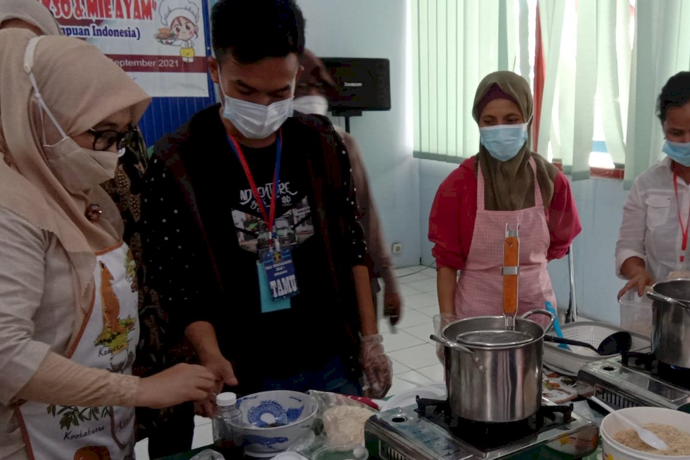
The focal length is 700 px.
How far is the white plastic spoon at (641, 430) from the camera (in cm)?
137.5
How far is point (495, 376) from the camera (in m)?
1.281
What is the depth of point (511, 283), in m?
2.053
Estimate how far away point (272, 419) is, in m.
1.516
